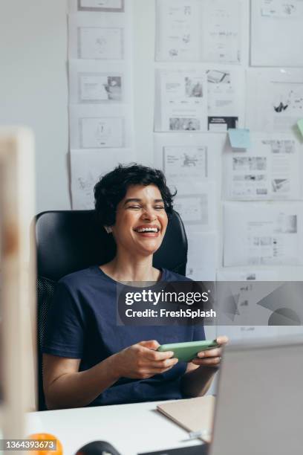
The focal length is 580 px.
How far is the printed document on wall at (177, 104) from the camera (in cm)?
216.8
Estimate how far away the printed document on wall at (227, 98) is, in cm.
220.7
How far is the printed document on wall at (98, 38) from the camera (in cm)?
207.0
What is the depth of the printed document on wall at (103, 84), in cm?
208.4
